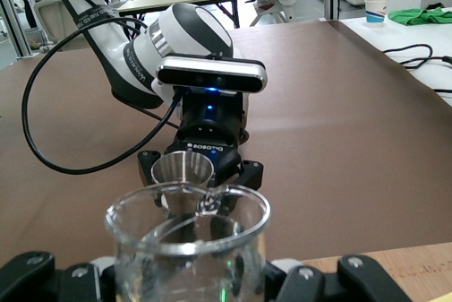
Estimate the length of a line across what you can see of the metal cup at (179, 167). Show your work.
True size ≈ 4.4 cm
Edge pixels: (152, 166), (213, 170)
Size in the image = sqrt((213 - 152)^2 + (170 - 166)^2) = 61 px
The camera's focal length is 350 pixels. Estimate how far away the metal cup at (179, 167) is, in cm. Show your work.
Distance = focal length * true size / size in the image = 350 * 4.4 / 61 = 25.2 cm
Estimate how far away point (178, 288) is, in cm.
11.0
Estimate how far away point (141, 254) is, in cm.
11.0
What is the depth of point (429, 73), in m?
0.737
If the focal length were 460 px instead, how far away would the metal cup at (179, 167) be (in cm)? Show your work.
Distance = focal length * true size / size in the image = 460 * 4.4 / 61 = 33.2 cm
